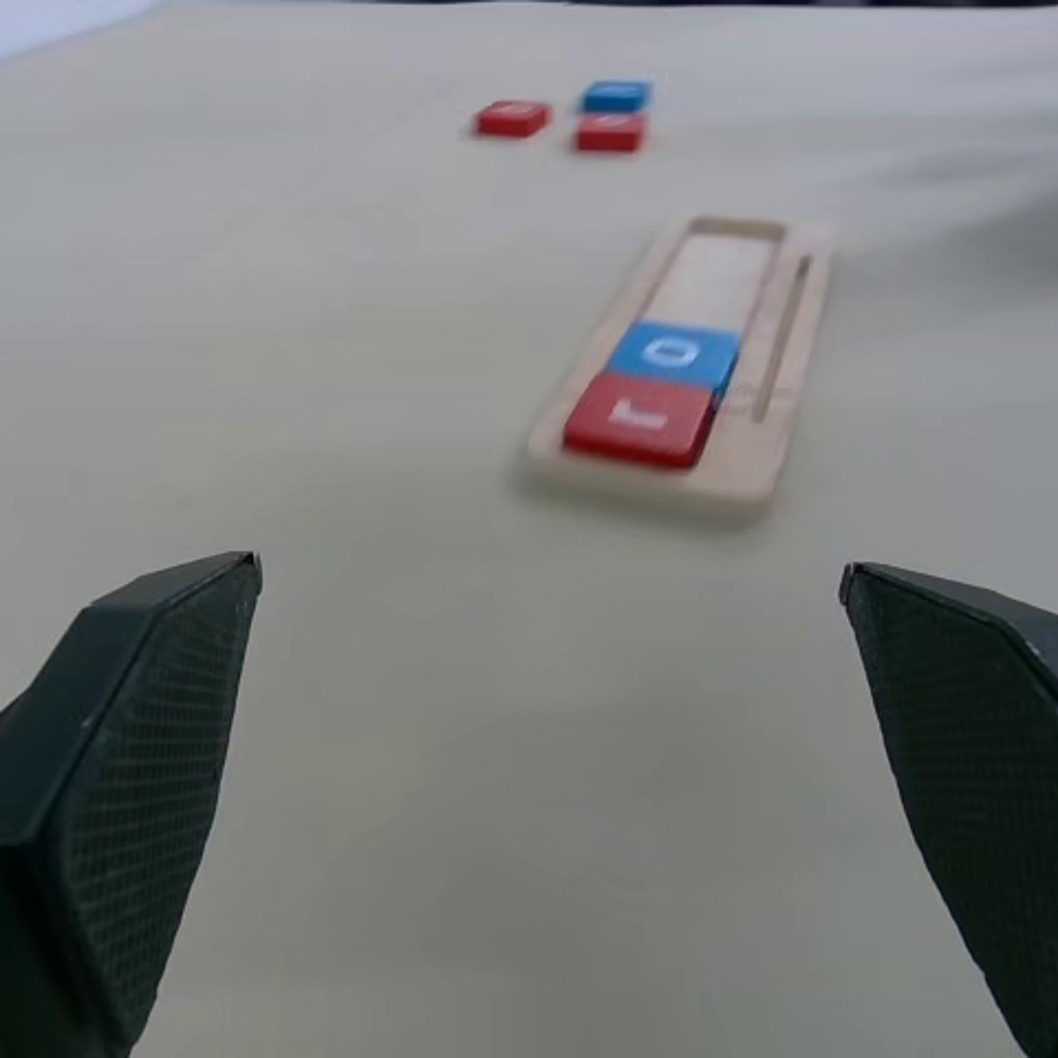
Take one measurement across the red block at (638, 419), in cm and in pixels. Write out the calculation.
Actual span ≈ 3.1 cm
Opposite edges: (574, 409), (709, 431)
Span in the image = √((709 − 574)² + (431 − 409)²) = 137 px
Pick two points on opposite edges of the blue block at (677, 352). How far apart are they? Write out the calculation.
Actual span ≈ 2.9 cm
Opposite edges: (623, 339), (732, 366)
Span in the image = √((732 − 623)² + (366 − 339)²) = 112 px
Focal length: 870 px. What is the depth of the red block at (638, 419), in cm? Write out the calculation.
Depth = focal length × actual span ÷ span in the image = 870 × 3.1 ÷ 137 = 19.7 cm
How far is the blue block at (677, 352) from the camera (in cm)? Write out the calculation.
Depth = focal length × actual span ÷ span in the image = 870 × 2.9 ÷ 112 = 22.5 cm
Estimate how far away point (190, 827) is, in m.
0.08
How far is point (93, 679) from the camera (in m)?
0.07
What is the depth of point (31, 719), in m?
0.06
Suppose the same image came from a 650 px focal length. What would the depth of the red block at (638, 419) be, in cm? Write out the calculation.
Depth = focal length × actual span ÷ span in the image = 650 × 3.1 ÷ 137 = 14.7 cm
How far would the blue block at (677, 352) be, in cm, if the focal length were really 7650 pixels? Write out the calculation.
Depth = focal length × actual span ÷ span in the image = 7650 × 2.9 ÷ 112 = 198.1 cm
